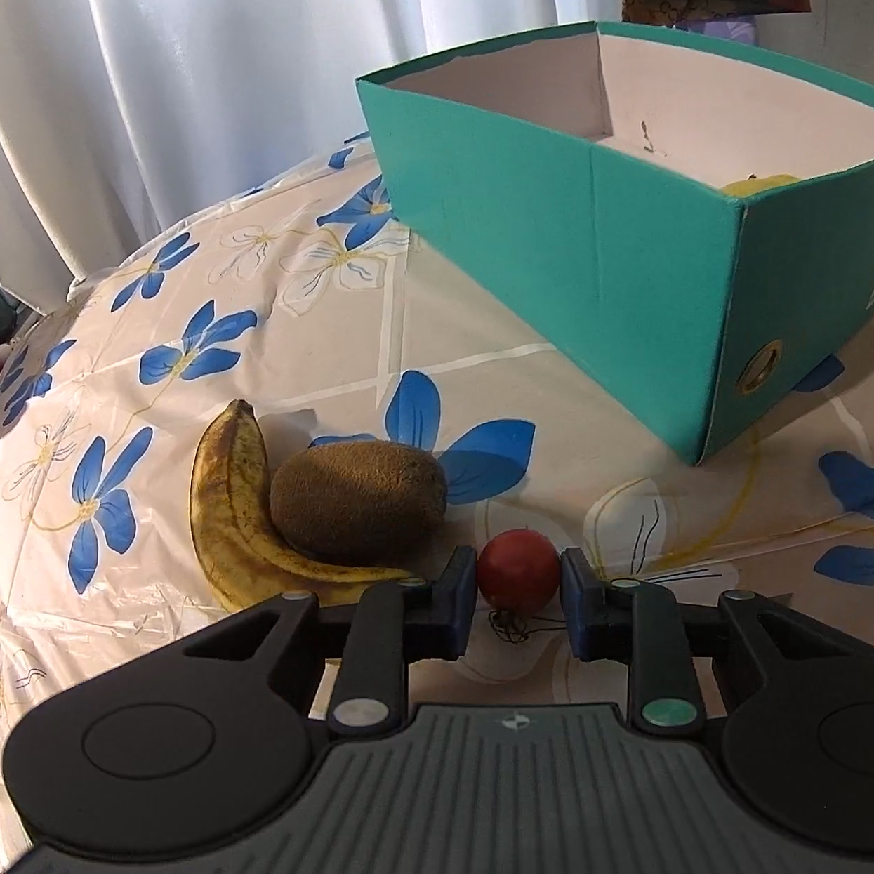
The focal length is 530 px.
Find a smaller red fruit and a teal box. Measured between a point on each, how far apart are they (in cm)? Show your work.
Smaller red fruit: at (519, 571), depth ≈ 13.3 cm
Teal box: at (566, 257), depth ≈ 18.6 cm
Gap across the image ≈ 10.3 cm
Depth gap = 18.6 − 13.3 = 5.3 cm
Total distance = √(gap across the image² + depth gap²) = √(10.3² + 5.3²) = 11.6 cm
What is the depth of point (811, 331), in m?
0.175
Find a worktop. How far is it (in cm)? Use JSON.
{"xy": [586, 435], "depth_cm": 20.8}
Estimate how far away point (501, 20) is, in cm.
43.6
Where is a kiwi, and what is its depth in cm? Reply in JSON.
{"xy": [359, 498], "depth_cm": 16.5}
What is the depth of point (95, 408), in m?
0.280
